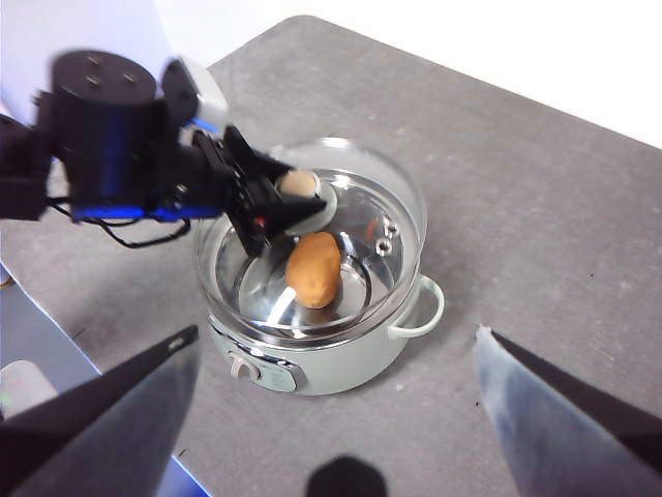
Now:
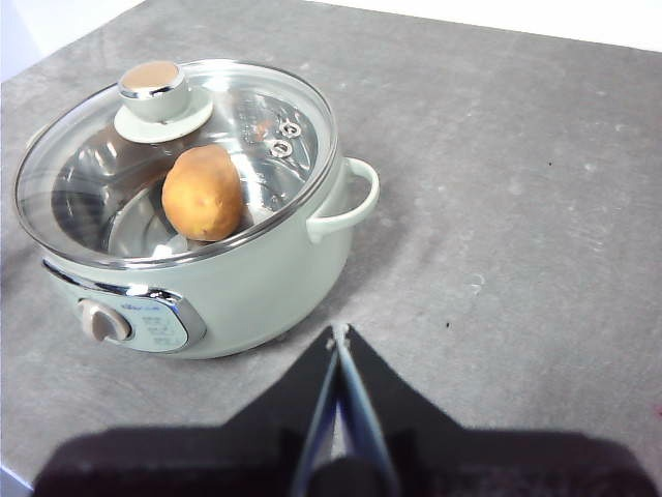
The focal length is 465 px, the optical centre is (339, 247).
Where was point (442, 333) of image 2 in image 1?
[471, 410]
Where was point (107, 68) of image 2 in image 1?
[236, 103]
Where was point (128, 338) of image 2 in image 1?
[257, 379]
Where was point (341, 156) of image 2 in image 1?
[420, 275]
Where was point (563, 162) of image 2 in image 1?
[603, 275]
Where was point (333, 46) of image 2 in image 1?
[428, 112]
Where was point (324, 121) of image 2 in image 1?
[412, 246]
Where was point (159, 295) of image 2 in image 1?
[284, 363]
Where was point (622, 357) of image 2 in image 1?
hidden
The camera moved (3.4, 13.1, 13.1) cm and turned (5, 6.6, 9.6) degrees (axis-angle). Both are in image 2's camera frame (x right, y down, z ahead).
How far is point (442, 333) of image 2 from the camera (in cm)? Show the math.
Match in image 1: (471, 410)
Lens distortion: small
Without the rotation = (471, 410) rotated by (-5, -6.6, -9.6) degrees = (447, 431)
Disparity in y = 431 - 333 = 98 px
Pixels from centre = 431 - 247 = 184 px
Depth = (focal length * move down - pixels from centre * move ahead) / disparity = (465 * 13.1 - 184 * 13.1) / 98 = (6091.5 - 2410.4) / 98 = 3681.1 / 98 = 37.6 cm
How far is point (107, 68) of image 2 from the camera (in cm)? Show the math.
Match in image 1: (236, 103)
Lens distortion: small
Without the rotation = (236, 103) rotated by (-5, -6.6, -9.6) degrees = (161, 166)
Disparity in y = 166 - 68 = 98 px
Pixels from centre = 166 - 247 = -81 px
Depth = (focal length * move down - pixels from centre * move ahead) / disparity = (465 * 13.1 - (-81) * 13.1) / 98 = (6091.5 - (-1061.1)) / 98 = 7152.6 / 98 = 73.0 cm
